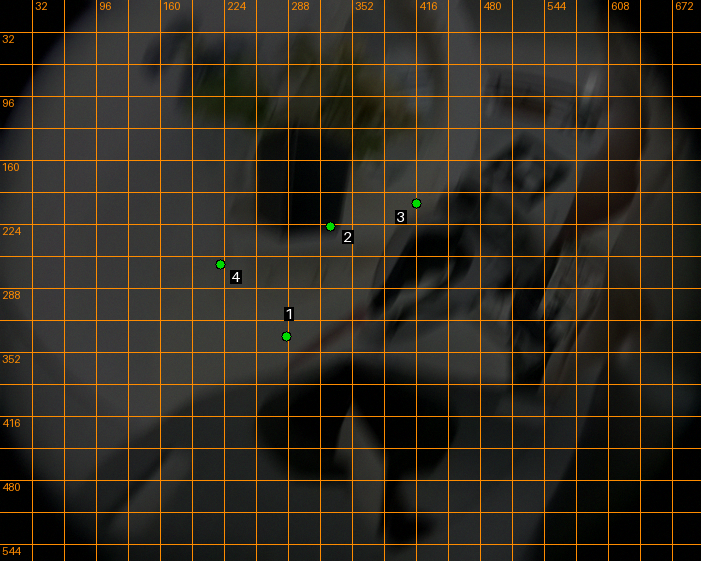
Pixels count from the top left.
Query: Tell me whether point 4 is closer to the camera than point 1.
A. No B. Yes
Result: A. No
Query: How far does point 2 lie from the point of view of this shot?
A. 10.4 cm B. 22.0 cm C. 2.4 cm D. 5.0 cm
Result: B. 22.0 cm
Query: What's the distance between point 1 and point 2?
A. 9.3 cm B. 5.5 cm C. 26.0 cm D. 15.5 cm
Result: D. 15.5 cm
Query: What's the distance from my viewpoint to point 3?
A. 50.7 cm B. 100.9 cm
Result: A. 50.7 cm
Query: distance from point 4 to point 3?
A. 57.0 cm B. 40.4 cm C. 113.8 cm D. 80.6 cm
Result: A. 57.0 cm
